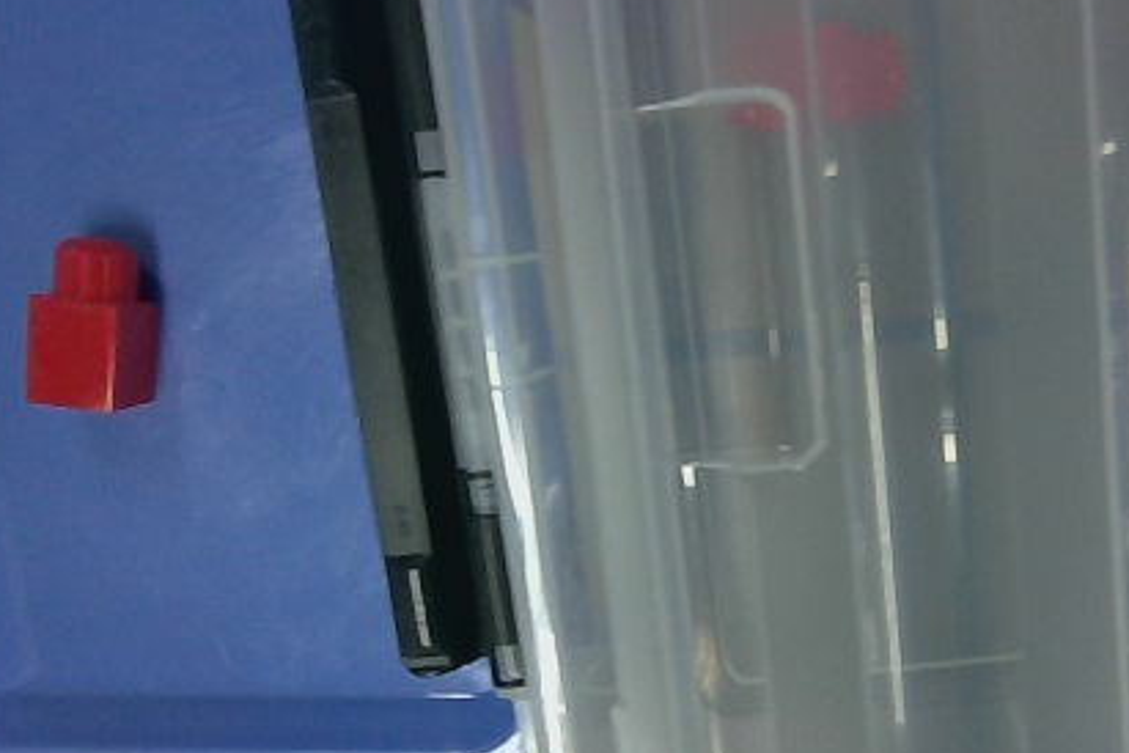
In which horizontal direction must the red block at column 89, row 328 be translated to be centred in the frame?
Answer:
Right
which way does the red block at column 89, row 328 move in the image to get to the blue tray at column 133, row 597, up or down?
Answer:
Down
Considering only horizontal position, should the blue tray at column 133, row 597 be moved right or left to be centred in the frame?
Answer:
Right
